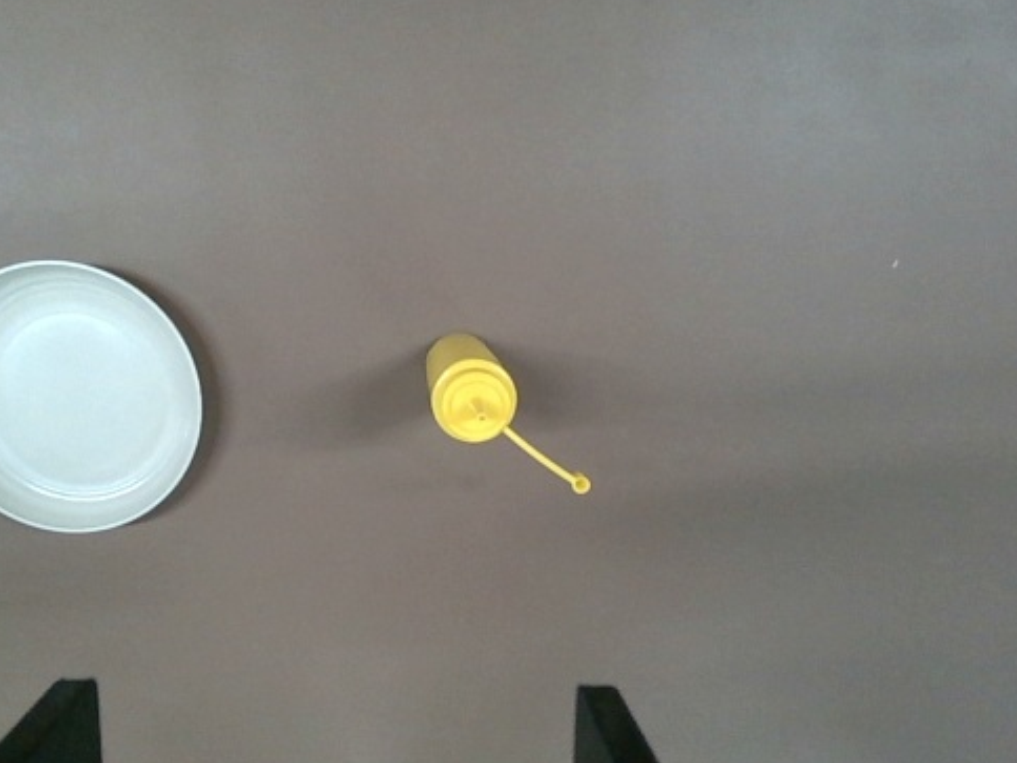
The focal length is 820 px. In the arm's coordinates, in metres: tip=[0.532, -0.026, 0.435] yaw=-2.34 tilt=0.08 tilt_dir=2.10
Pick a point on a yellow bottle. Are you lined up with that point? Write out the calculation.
Yellow bottle: at (473, 398)
Going straight down, the gripper lands at: (389, 375)
Gap right in the image ~ 0.050 m
Gap up in the image ~ 0.009 m (measured in the arm's xy plane; from this camera angle, the point appears below the landing spot)
Image right, in the arm's axes = (cos(yaw), sin(yaw)) = (cos(-2.34), sin(-2.34)) = (-0.696, -0.718)
Image up, in the arm's axes = (-sin(yaw), cos(yaw)) = (0.718, -0.696)
Move = gap right * image right + gap up * image up = 0.050 * (-0.696, -0.718) + 0.009 * (0.718, -0.696) = (-0.028, -0.042) m
New position = tip + move = (0.532, -0.026) + (-0.028, -0.042) = (0.504, -0.068) m
Length of the move = sqrt((-0.028)**2 + (-0.042)**2) = 0.050 m
Lined up (within 0.02 m)? 0.050 >= 0.02, so no
